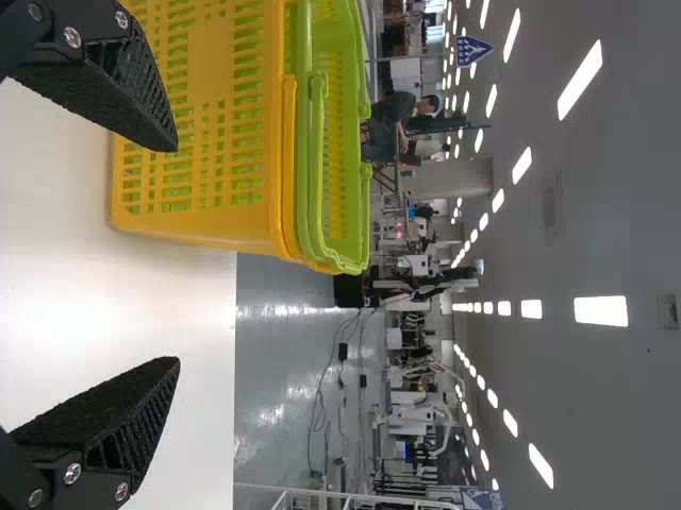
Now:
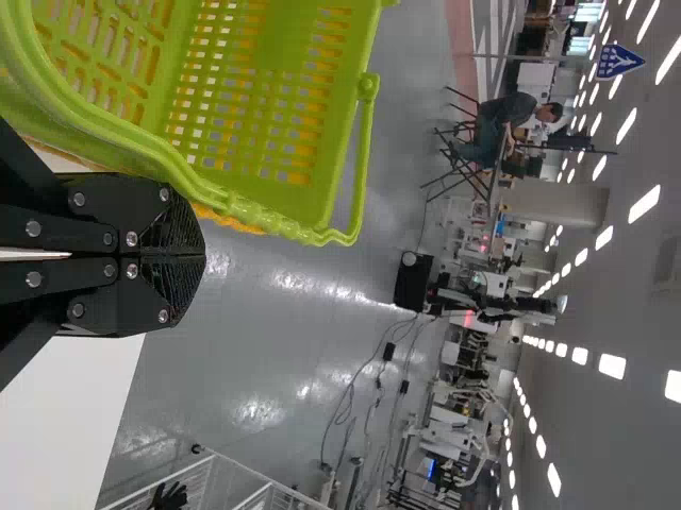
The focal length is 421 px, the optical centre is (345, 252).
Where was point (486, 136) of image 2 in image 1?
[381, 135]
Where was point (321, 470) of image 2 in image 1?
[313, 478]
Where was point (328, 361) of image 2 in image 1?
[294, 376]
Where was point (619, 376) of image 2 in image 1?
[539, 316]
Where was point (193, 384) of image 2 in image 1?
hidden
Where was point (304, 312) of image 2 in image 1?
[265, 335]
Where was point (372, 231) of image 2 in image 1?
hidden
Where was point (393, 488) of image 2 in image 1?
[376, 478]
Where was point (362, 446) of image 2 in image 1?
[341, 446]
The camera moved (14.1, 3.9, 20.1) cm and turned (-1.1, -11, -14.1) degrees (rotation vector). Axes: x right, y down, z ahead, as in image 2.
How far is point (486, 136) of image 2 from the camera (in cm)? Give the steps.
Match in image 1: (381, 135)
Lens distortion: small
With the camera's turn undone = (381, 135) rotated by (1.1, 11, 14.1) degrees = (495, 144)
Parallax in x = 495 - 486 = 9 px, too small to triangulate
Depth by eye ≈ 436.5 cm
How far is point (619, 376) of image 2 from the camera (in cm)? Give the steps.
Match in image 1: (539, 316)
Lens distortion: small
With the camera's turn undone = (539, 316) rotated by (1.1, 11, 14.1) degrees = (622, 375)
Parallax in x = 622 - 619 = 3 px, too small to triangulate
Depth by eye ≈ 507.7 cm
